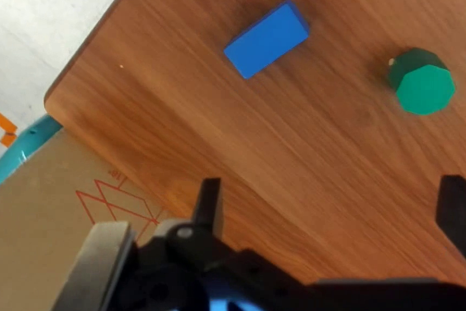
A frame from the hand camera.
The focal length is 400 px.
From this photo, how wide is the blue block at <277, 32>? Roughly is fine.
Answer:
About 3 centimetres.
The blue block at <277, 32>, length end to end? Roughly is fine.
Answer:
About 6 centimetres.
